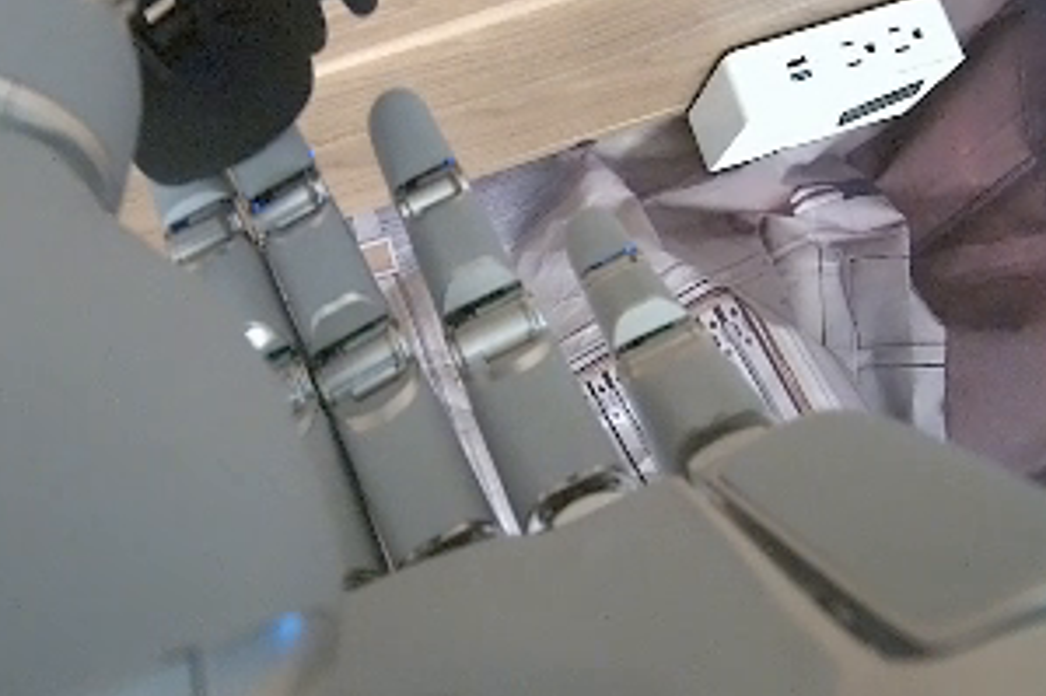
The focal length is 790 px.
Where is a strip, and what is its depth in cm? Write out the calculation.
Location: (830, 78)
Endpoints: (807, 27), (839, 130)
Apparent size = √((839 − 807)² + (130 − 27)²) = 108 px
Real size ≈ 6.8 cm
Depth = focal length × real size ÷ apparent size = 790 × 6.8 ÷ 108 = 49.7 cm
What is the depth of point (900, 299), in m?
0.51
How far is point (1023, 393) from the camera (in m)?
0.52
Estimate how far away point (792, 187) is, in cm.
52.9
